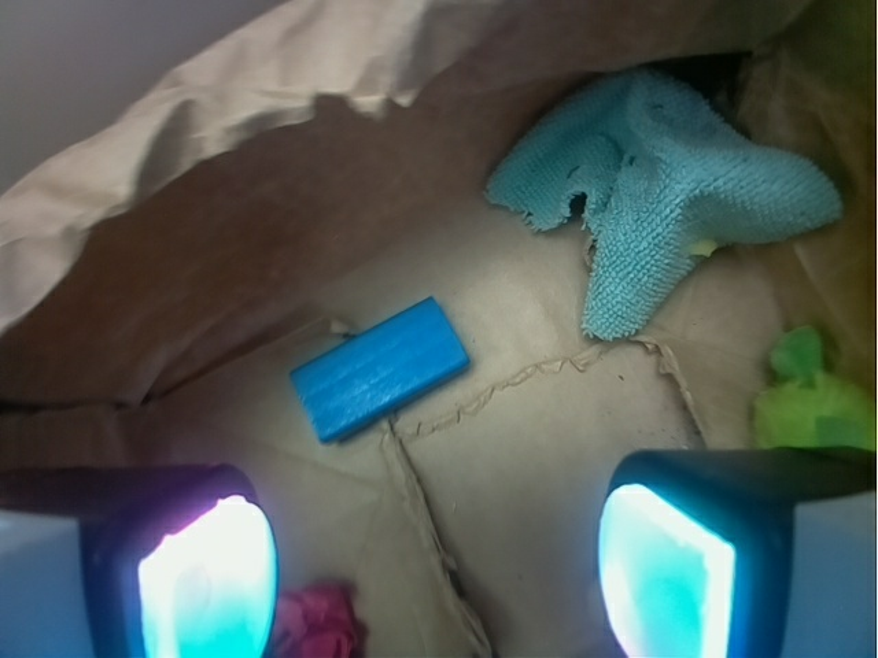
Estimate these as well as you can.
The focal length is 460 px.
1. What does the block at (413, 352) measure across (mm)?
Somewhere near 31 mm.
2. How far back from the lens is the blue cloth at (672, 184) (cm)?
It's 13.2 cm away.
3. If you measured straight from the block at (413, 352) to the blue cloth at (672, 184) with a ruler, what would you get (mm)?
Best guess: 102 mm.
